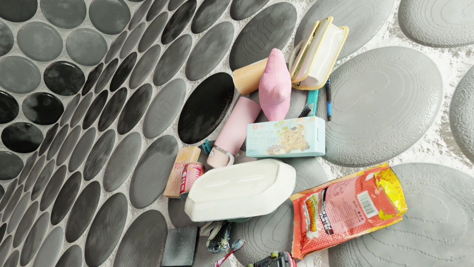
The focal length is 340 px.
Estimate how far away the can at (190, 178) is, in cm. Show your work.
Endpoints: (203, 164), (179, 198)
True span ≈ 11.0 cm
Span in the image = √((203 − 179)² + (198 − 164)²) = 42 px
Distance = focal length × true span / span in the image = 340 × 11.0 / 42 = 89.0 cm
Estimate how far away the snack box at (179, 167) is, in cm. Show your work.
Endpoints: (191, 146), (171, 197)
True span ≈ 16.5 cm
Span in the image = √((191 − 171)² + (197 − 146)²) = 55 px
Distance = focal length × true span / span in the image = 340 × 16.5 / 55 = 102.0 cm
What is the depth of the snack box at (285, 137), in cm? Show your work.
Endpoints: (245, 139), (325, 135)
True span ≈ 17.1 cm
Span in the image = √((325 − 245)² + (139 − 135)²) = 80 px
Distance = focal length × true span / span in the image = 340 × 17.1 / 80 = 72.7 cm
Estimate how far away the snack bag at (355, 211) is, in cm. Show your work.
Endpoints: (293, 230), (403, 188)
True span ≈ 20.3 cm
Span in the image = √((403 − 293)² + (230 − 188)²) = 118 px
Distance = focal length × true span / span in the image = 340 × 20.3 / 118 = 58.5 cm
